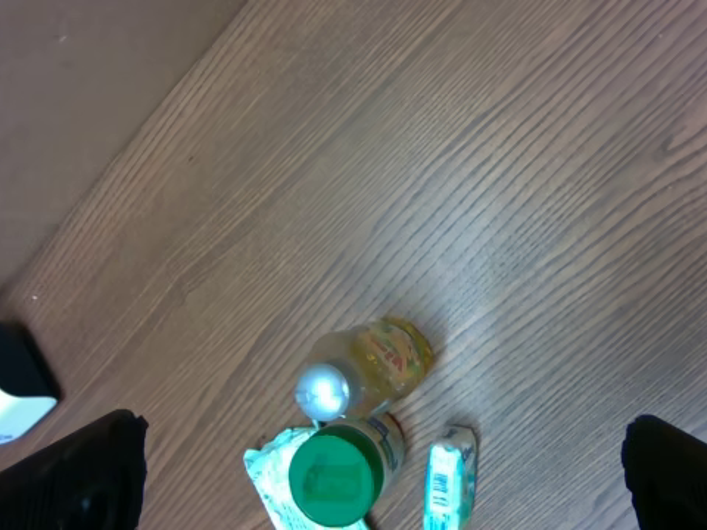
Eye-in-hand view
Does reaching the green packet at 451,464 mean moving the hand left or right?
Easy: right.
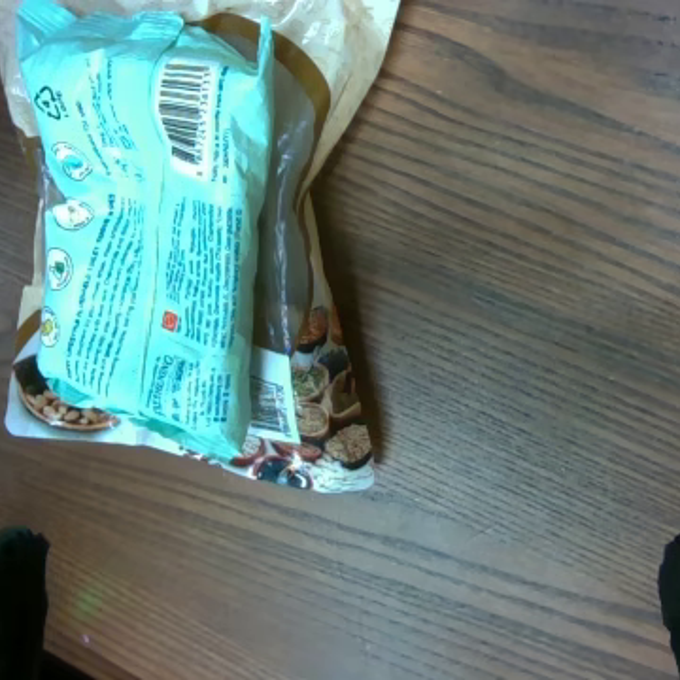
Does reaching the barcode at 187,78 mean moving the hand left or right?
Easy: left.
